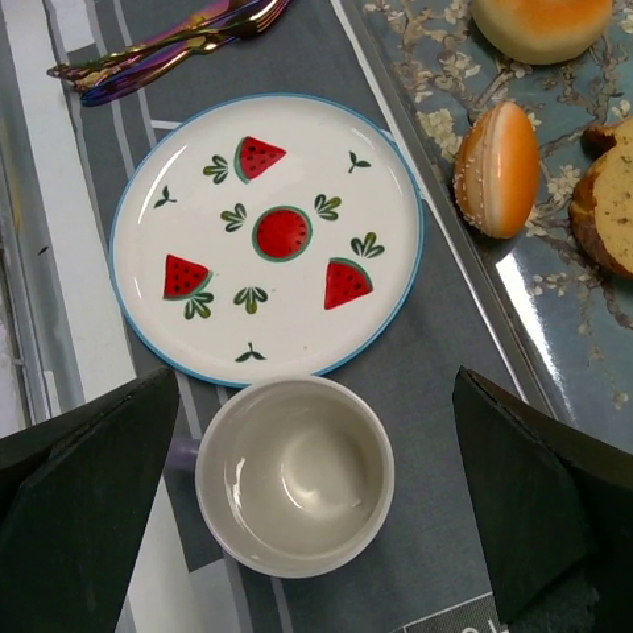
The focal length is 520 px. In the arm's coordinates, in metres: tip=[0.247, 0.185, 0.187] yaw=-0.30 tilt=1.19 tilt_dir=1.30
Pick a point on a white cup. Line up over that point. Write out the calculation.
White cup: pixel (294, 476)
Spot straight below the gripper: (342, 426)
Gap right in the image ≈ -0.031 m
Gap up in the image ≈ -0.023 m
Image right, in the arm's axes = (cos(yaw), sin(yaw)) = (cos(-0.30), sin(-0.30)) = (0.955, -0.296)
Image up, in the arm's axes = (-sin(yaw), cos(yaw)) = (0.296, 0.955)
Move = gap right × image right + gap up × image up = -0.031 × (0.955, -0.296) + (-0.023) × (0.296, 0.955) = (-0.036, -0.013) m
New position = tip + move = (0.247, 0.185) + (-0.036, -0.013) = (0.211, 0.172) m
Length of the move = √((-0.036)² + (-0.013)²) = 0.038 m
Lined up before moving (within 0.02 m)? 0.038 ≥ 0.02, so no
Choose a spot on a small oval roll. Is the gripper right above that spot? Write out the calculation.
Small oval roll: pixel (497, 170)
Spot straight below the gripper: (342, 426)
Gap right in the image ≈ 0.088 m
Gap up in the image ≈ 0.142 m
Image right, in the arm's axes = (cos(yaw), sin(yaw)) = (cos(-0.30), sin(-0.30)) = (0.955, -0.296)
Image up, in the arm's axes = (-sin(yaw), cos(yaw)) = (0.296, 0.955)
Move = gap right × image right + gap up × image up = 0.088 × (0.955, -0.296) + 0.142 × (0.296, 0.955) = (0.126, 0.110) m
New position = tip + move = (0.247, 0.185) + (0.126, 0.110) = (0.373, 0.295) m
Length of the move = √(0.126² + 0.110²) = 0.167 m
Lined up (within 0.02 m)? 0.167 ≥ 0.02, so no
